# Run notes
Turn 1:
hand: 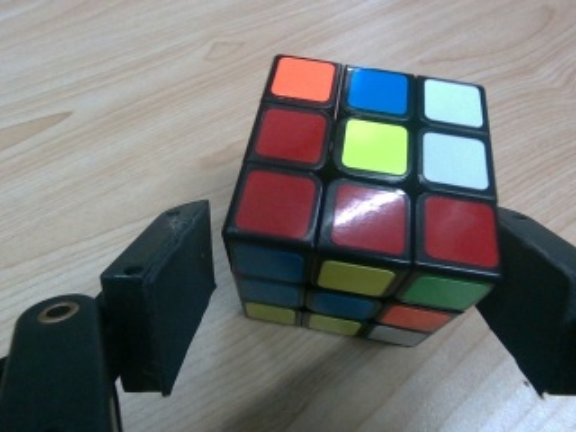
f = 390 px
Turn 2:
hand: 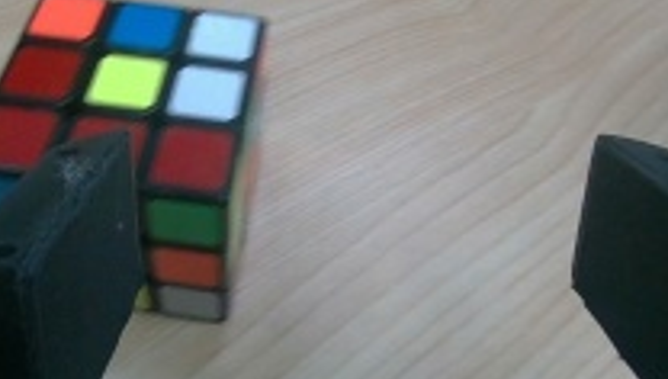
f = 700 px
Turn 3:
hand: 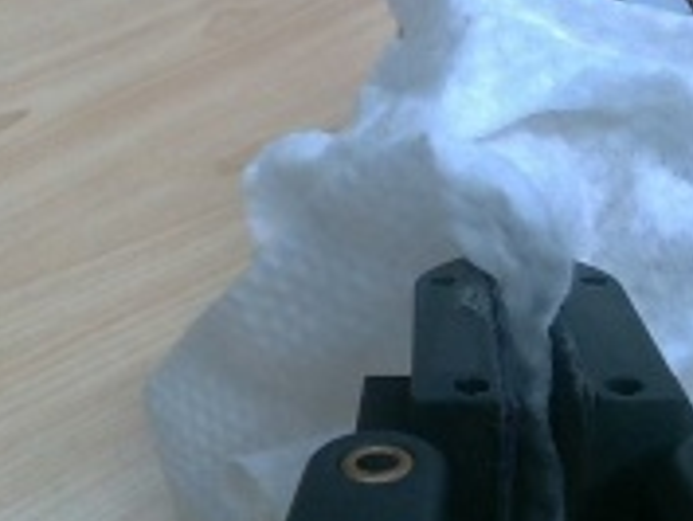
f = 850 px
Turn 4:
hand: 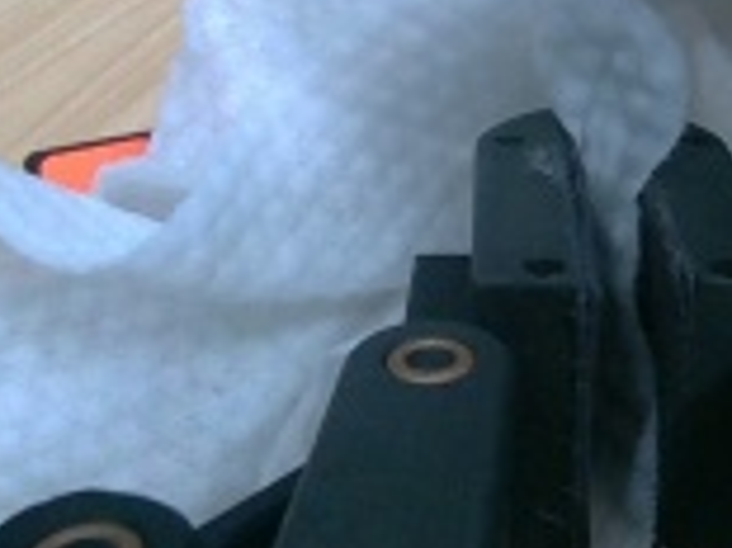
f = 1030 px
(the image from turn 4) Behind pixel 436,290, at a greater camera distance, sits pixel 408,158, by two centimetres.
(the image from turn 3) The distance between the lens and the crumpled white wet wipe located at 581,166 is ten centimetres.
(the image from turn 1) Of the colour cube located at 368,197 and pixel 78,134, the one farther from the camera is pixel 78,134.
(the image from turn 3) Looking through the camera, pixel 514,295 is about ten centimetres away.
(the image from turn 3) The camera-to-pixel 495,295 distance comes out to ten centimetres.
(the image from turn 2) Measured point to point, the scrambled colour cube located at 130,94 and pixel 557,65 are sixteen centimetres apart.
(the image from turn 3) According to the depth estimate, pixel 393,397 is nine centimetres from the camera.
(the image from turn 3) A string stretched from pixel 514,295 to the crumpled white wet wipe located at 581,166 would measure two centimetres.
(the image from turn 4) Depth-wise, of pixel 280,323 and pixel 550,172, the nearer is pixel 550,172.
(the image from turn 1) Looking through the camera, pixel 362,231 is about seven centimetres away.
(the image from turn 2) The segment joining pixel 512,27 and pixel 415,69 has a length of five centimetres.
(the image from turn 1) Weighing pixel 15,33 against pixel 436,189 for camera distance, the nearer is pixel 436,189.
